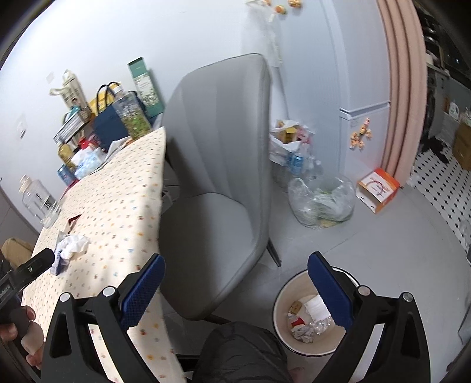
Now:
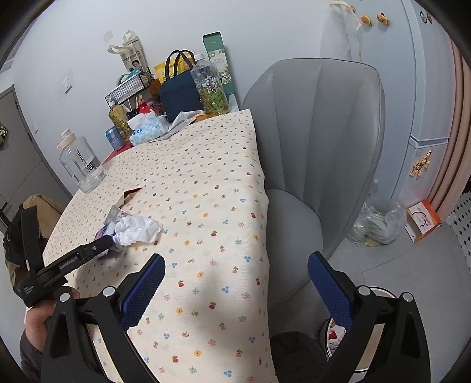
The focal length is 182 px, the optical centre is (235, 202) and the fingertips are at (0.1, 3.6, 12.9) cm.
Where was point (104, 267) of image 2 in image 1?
[59, 279]
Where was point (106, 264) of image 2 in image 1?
[60, 277]
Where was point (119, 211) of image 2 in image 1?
[64, 235]
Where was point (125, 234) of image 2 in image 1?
[66, 249]
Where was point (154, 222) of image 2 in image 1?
[85, 237]
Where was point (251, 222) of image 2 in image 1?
[137, 223]
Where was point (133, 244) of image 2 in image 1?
[72, 256]
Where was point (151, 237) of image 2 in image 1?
[80, 248]
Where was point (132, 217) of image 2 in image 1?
[70, 236]
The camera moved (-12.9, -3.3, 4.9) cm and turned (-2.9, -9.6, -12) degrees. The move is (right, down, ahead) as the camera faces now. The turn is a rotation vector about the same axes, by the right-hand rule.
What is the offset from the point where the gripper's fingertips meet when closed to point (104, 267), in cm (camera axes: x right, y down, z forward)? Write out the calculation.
Same point in image 1: (59, 279)
Lens distortion: too large to triangulate
Depth by eye ≈ 22.3 cm
Right of the camera ≈ -21.4 cm
Down from the camera ≈ 10.6 cm
Offset = (right, down, depth) - fingertips = (-21.4, 10.6, 22.3) - (0.1, 3.6, 12.9) = (-21.5, 7.0, 9.4) cm
Is that point where the fingertips would close? no
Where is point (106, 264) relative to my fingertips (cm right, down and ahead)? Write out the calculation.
Same point in image 1: (60, 277)
Lens distortion: too large to triangulate
Depth by eye ≈ 22.6 cm
Right of the camera ≈ -21.1 cm
Down from the camera ≈ 10.2 cm
Offset = (right, down, depth) - fingertips = (-21.1, 10.2, 22.6) - (0.1, 3.6, 12.9) = (-21.2, 6.6, 9.7) cm
Is that point where the fingertips would close? no
